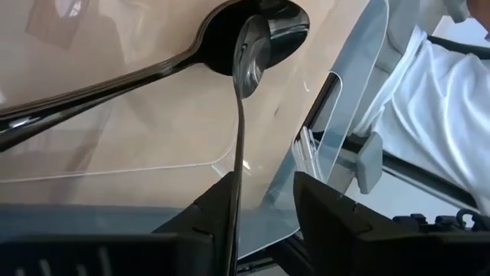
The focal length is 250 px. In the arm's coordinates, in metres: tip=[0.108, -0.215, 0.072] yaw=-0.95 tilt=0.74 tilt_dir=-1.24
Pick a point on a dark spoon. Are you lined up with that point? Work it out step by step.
Dark spoon: pixel (26, 119)
Spot straight below the gripper: (175, 117)
Gap right in the picture ≈ -0.072 m
Gap up in the picture ≈ 0.026 m
Picture right, in the arm's axes = (cos(yaw), sin(yaw)) = (cos(-0.95), sin(-0.95)) = (0.582, -0.813)
Picture up, in the arm's axes = (-sin(yaw), cos(yaw)) = (0.813, 0.582)
Move = gap right × picture right + gap up × picture up = -0.072 × (0.582, -0.813) + 0.026 × (0.813, 0.582) = (-0.021, 0.074) m
Target = tip + move = (0.108, -0.215) + (-0.021, 0.074) = (0.087, -0.141) m
Distance to move = √((-0.021)² + 0.074²) = 0.077 m
Lined up (within 0.02 m)? 0.077 ≥ 0.02, so no
